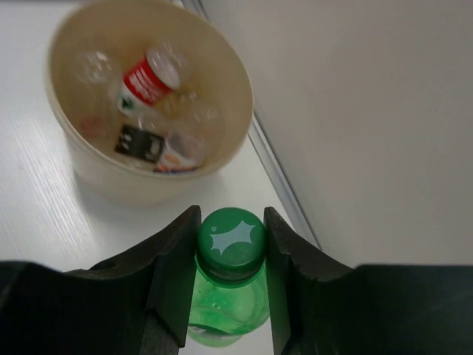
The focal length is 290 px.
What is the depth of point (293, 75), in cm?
57.1
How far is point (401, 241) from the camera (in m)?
0.506
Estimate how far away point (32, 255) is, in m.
0.423
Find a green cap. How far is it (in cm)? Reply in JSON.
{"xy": [232, 234], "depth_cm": 11.9}
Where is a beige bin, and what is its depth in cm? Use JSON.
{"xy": [130, 26], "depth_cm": 37.7}
